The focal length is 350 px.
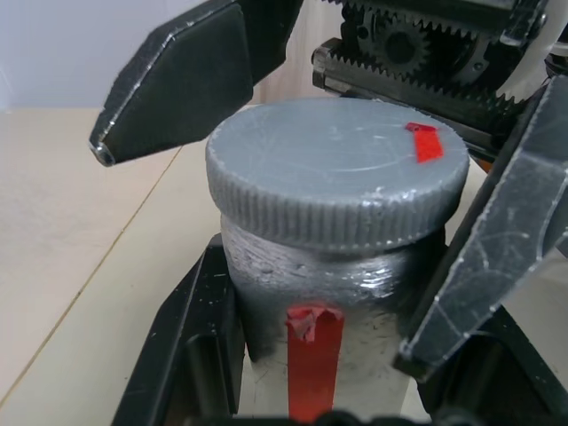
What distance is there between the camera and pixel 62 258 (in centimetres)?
28.8

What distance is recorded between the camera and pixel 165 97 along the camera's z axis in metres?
0.07

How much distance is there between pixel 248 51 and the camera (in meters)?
0.09

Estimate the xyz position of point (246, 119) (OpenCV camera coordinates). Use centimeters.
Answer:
(-0.7, -1.9, 6.8)

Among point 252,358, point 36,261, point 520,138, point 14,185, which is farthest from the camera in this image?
point 14,185

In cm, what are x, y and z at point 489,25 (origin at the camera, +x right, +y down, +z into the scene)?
(4.3, -3.9, 7.2)

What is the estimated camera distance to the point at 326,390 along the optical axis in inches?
2.76

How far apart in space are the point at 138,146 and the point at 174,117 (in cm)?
1.0

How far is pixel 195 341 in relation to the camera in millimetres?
58

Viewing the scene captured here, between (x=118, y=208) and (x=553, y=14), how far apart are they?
0.35m

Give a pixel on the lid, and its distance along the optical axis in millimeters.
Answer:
(337, 169), 55 millimeters

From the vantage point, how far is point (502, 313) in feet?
0.21

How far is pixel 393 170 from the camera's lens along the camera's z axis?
0.179 ft

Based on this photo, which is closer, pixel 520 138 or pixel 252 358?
pixel 520 138

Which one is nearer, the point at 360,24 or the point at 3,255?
the point at 360,24

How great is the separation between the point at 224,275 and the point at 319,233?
0.03m

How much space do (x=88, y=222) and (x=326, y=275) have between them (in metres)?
0.33

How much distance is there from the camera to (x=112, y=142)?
6.3 cm
